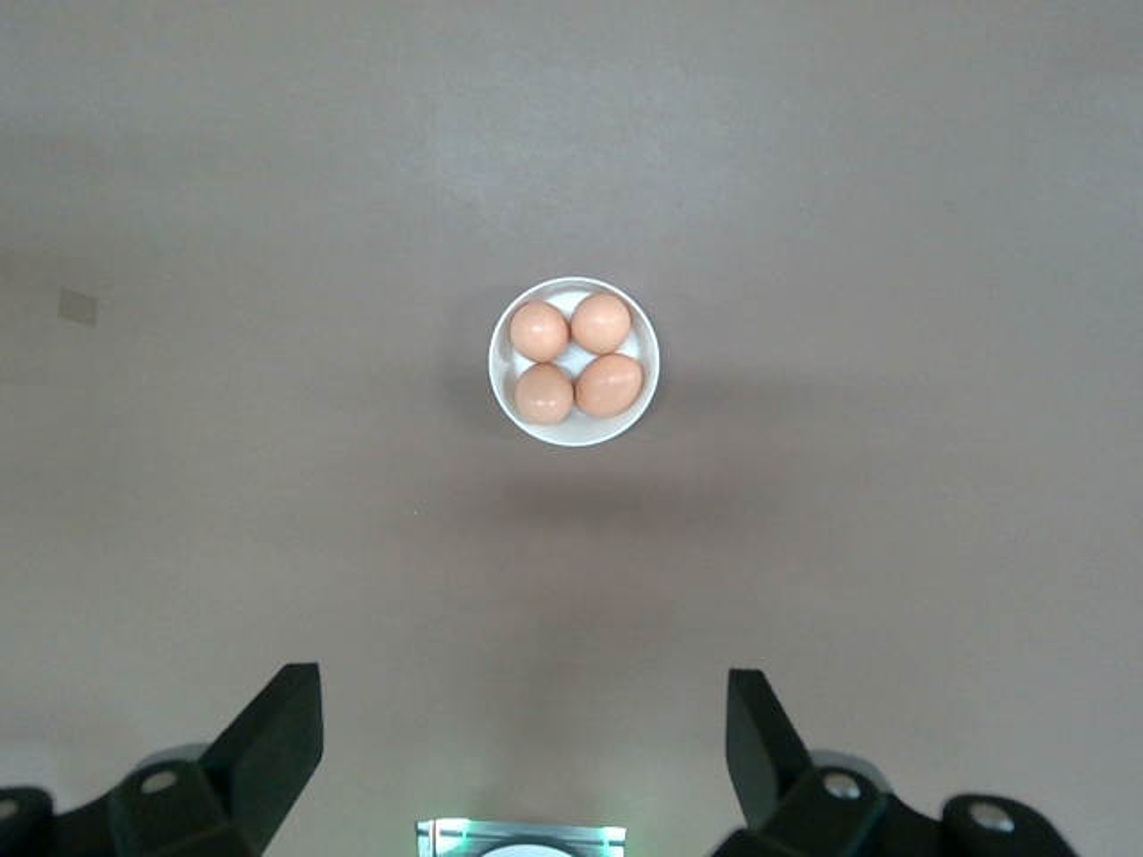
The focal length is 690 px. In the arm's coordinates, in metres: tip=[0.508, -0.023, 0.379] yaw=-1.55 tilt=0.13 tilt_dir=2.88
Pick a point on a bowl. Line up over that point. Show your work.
Bowl: at (581, 429)
Where the gripper would land: (573, 402)
Offset right in the image ≈ 0.006 m
Offset up in the image ≈ -0.022 m
Image right, in the arm's axes = (cos(yaw), sin(yaw)) = (cos(-1.55), sin(-1.55)) = (0.021, -1.000)
Image up, in the arm's axes = (-sin(yaw), cos(yaw)) = (1.000, 0.021)
Move = offset right × image right + offset up × image up = 0.006 × (0.021, -1.000) + (-0.022) × (1.000, 0.021) = (-0.022, -0.006) m
Goal = tip + move = (0.508, -0.023) + (-0.022, -0.006) = (0.486, -0.029) m
Distance to move = √((-0.022)² + (-0.006)²) = 0.023 m
Already lined up (within 0.02 m)? 0.023 ≥ 0.02, so no
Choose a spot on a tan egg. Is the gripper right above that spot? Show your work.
Tan egg: at (609, 384)
Where the gripper would land: (573, 402)
Offset right in the image ≈ 0.026 m
Offset up in the image ≈ 0.012 m
Image right, in the arm's axes = (cos(yaw), sin(yaw)) = (cos(-1.55), sin(-1.55)) = (0.021, -1.000)
Image up, in the arm's axes = (-sin(yaw), cos(yaw)) = (1.000, 0.021)
Move = offset right × image right + offset up × image up = 0.026 × (0.021, -1.000) + 0.012 × (1.000, 0.021) = (0.013, -0.026) m
Goal = tip + move = (0.508, -0.023) + (0.013, -0.026) = (0.521, -0.049) m
Distance to move = √(0.013² + (-0.026)²) = 0.029 m
Lined up (within 0.02 m)? 0.029 ≥ 0.02, so no
